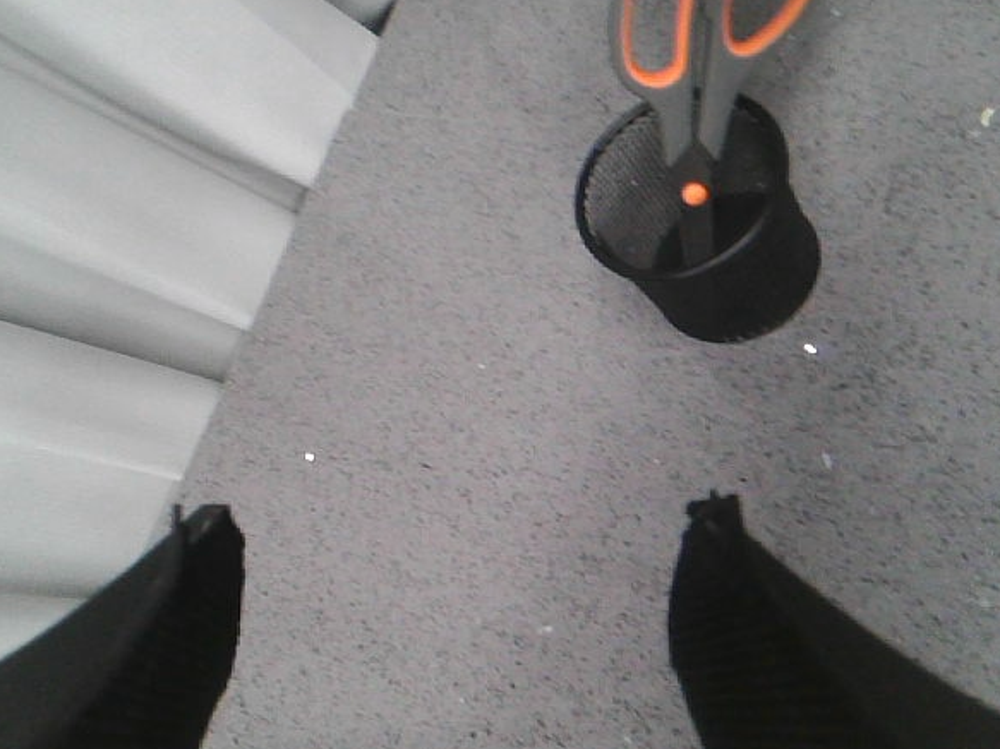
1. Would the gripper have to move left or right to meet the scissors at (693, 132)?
Right
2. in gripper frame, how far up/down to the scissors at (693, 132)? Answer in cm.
2.4 centimeters up
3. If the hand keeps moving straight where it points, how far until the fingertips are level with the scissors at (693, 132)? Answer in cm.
26.3 centimeters
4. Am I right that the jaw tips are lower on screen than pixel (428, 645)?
No
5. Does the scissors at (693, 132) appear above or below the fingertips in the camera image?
Above
